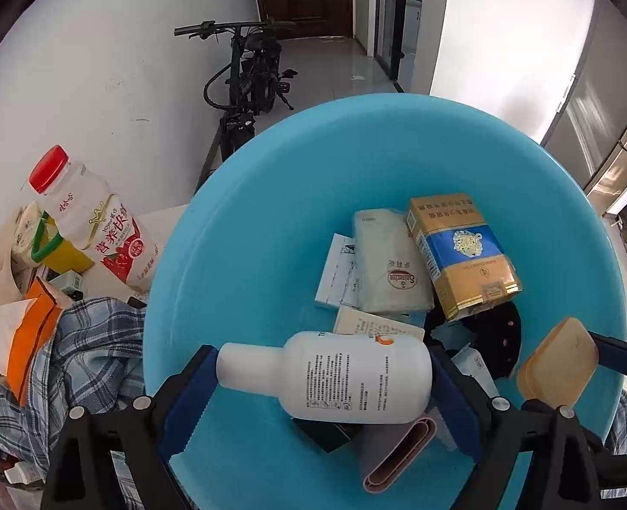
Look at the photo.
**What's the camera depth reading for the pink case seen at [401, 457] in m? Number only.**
0.124

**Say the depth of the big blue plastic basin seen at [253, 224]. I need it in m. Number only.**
0.147

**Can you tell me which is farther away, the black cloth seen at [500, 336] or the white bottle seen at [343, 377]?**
black cloth

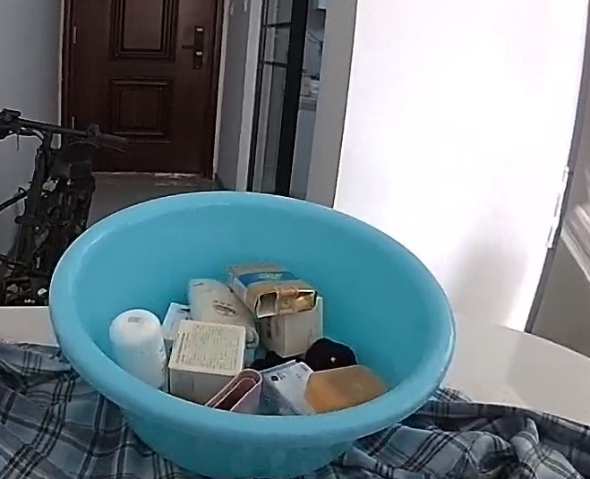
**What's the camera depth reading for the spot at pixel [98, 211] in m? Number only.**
3.295

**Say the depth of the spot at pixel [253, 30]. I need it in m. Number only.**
3.226

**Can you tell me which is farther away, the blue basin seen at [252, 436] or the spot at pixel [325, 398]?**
spot at pixel [325, 398]

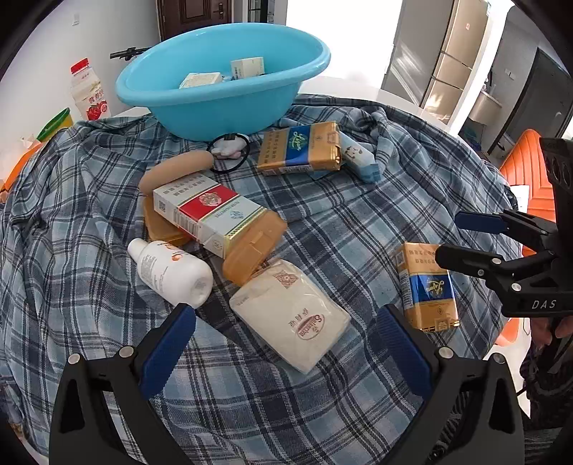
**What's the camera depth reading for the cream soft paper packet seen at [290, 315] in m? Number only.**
0.141

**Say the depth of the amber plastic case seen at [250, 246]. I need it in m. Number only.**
0.149

